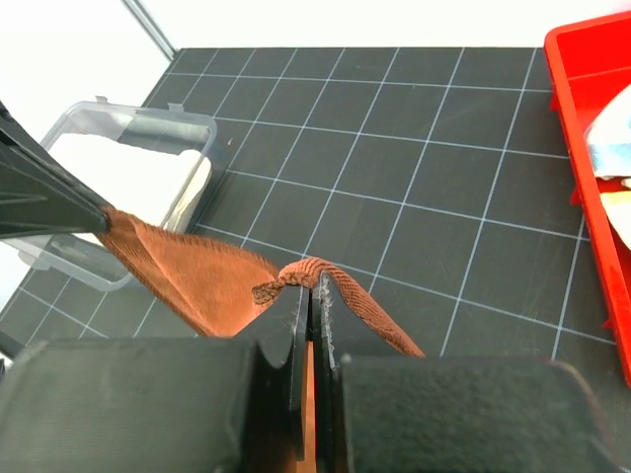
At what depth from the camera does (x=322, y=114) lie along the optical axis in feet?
2.195

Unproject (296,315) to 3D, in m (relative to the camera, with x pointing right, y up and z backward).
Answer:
(-0.005, -0.020, -0.099)

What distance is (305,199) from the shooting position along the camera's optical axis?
0.602m

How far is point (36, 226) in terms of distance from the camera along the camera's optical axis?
242mm

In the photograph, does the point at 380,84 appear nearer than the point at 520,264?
No

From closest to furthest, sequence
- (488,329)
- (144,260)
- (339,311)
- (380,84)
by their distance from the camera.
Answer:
(339,311) → (144,260) → (488,329) → (380,84)

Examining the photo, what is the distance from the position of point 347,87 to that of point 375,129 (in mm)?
115

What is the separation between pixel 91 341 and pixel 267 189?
60.9 centimetres

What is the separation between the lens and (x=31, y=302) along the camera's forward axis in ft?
2.332

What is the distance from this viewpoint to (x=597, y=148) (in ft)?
1.405

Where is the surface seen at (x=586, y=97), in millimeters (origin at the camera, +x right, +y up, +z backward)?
(354, 181, -507)

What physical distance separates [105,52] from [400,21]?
0.620 meters

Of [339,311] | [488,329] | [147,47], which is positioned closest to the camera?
[339,311]

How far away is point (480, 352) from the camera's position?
0.426 metres

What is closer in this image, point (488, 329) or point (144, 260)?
point (144, 260)

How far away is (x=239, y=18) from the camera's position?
786 mm

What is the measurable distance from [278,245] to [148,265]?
34.1 centimetres

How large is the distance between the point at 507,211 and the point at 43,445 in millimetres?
525

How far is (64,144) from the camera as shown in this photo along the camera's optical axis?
0.762m

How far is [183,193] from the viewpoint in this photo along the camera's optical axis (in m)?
0.601

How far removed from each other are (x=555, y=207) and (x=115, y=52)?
901 mm

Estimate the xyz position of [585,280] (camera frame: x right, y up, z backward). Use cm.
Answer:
(29.1, -4.7, -42.0)
